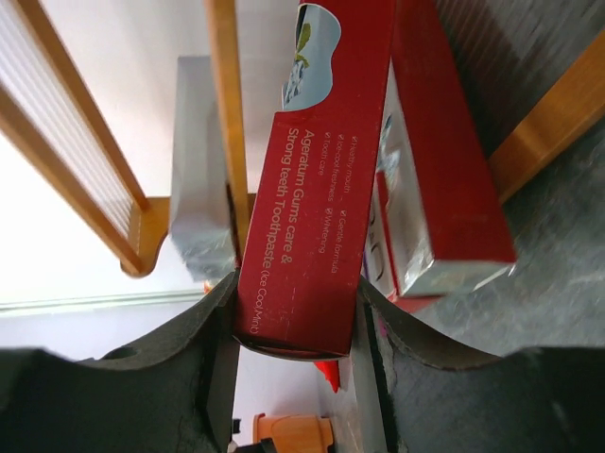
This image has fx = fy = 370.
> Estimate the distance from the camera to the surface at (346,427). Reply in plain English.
26.2in or so.
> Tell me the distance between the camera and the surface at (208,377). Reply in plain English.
Close to 3.4in.
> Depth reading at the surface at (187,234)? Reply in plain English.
Its depth is about 9.0in.
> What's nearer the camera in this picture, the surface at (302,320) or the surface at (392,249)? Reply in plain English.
It looks like the surface at (302,320) is nearer.
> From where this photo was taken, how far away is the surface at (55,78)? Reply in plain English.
11.1in from the camera.
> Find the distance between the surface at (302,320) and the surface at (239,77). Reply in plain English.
Estimated: 4.2in.
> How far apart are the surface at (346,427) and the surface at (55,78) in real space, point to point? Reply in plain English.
roughly 26.4in
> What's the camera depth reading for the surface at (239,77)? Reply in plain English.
6.2in or so.
